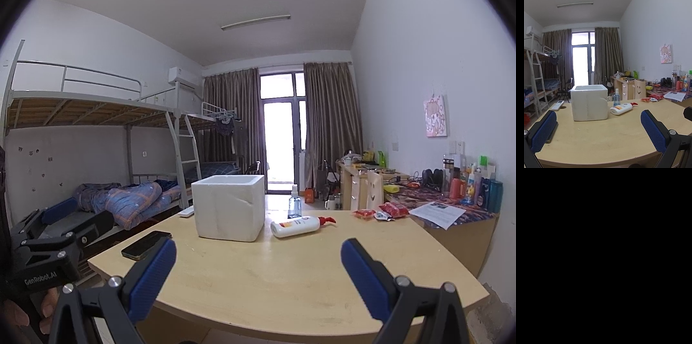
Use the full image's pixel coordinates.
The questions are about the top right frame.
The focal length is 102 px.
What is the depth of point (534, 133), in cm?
6.7
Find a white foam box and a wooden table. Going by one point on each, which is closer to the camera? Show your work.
White foam box: pixel (589, 102), depth ≈ 47.5 cm
Wooden table: pixel (606, 137), depth ≈ 34.5 cm
Compare the depths: 34.5 < 47.5
Answer: wooden table
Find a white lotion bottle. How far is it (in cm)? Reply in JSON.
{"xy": [622, 108], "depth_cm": 55.8}
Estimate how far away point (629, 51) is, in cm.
317.6
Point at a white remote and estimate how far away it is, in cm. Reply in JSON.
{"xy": [558, 105], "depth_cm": 67.0}
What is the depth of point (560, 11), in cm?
274.4
